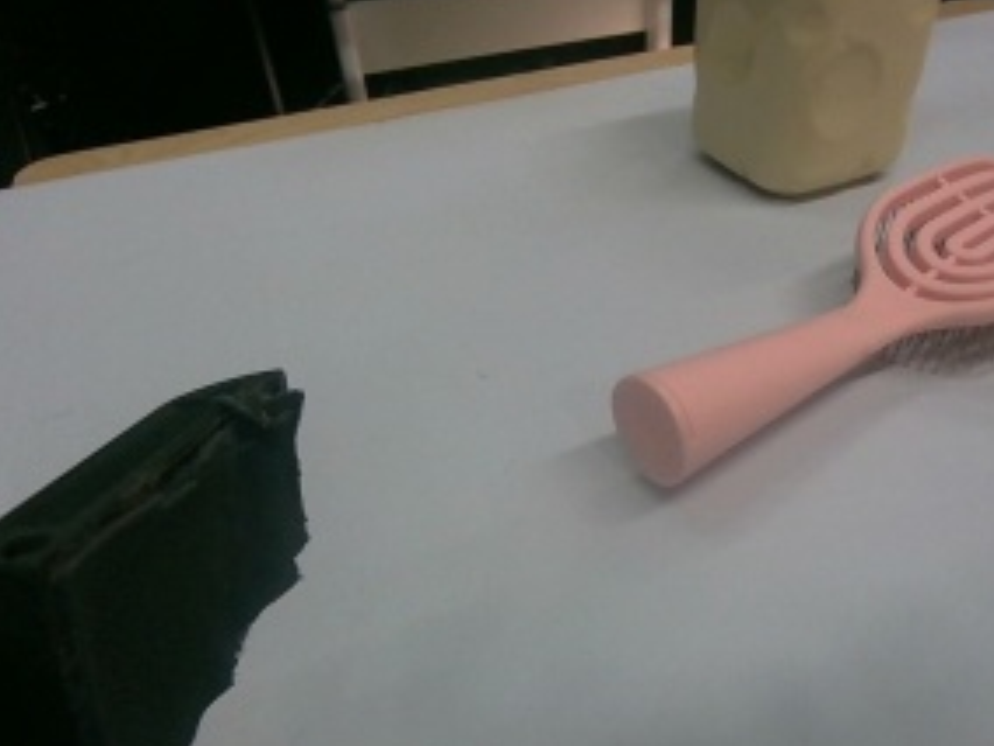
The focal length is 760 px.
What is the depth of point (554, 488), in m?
0.22
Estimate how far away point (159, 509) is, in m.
0.06
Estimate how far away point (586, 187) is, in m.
0.37
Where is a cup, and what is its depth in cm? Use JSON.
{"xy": [817, 61], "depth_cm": 30.6}
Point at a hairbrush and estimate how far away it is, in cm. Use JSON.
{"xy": [908, 299], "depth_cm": 24.5}
